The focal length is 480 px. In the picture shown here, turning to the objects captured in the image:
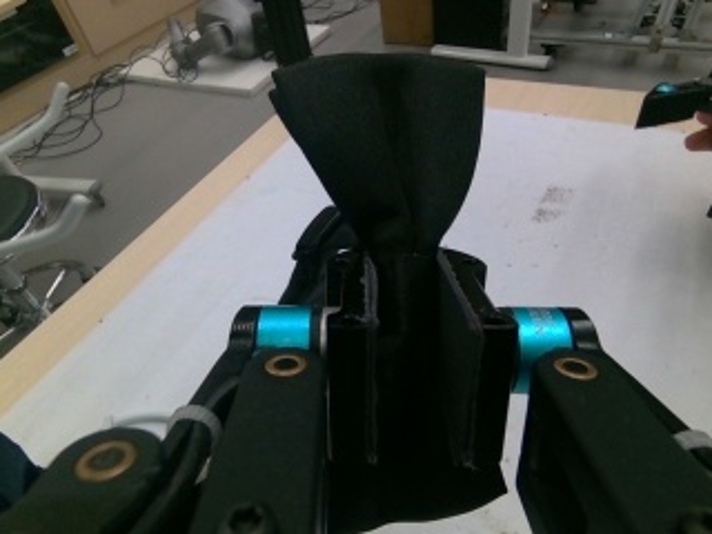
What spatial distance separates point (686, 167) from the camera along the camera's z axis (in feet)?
1.377

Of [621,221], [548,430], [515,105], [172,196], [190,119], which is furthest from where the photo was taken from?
[190,119]

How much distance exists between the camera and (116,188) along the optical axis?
1746 millimetres

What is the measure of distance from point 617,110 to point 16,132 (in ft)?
8.339

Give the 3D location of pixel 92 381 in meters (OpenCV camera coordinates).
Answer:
(-0.191, 0.083, 0.348)

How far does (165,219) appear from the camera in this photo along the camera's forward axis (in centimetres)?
50.6

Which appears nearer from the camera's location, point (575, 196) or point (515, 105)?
point (575, 196)

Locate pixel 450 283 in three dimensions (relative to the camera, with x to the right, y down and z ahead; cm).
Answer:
(1.7, 0.3, 8.5)

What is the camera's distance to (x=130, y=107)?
220.7 centimetres

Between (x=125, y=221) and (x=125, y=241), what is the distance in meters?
0.111

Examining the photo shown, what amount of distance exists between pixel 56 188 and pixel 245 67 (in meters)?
1.001

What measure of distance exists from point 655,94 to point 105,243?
5.152 ft

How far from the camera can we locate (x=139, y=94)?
7.530ft

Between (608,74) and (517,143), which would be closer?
(517,143)

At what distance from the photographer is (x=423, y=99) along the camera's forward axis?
86 millimetres

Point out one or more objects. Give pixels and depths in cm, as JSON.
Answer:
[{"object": "folded black cloth", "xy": [388, 156], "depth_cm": 8.4}]

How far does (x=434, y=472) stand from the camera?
84 millimetres

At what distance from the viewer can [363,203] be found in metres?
0.085
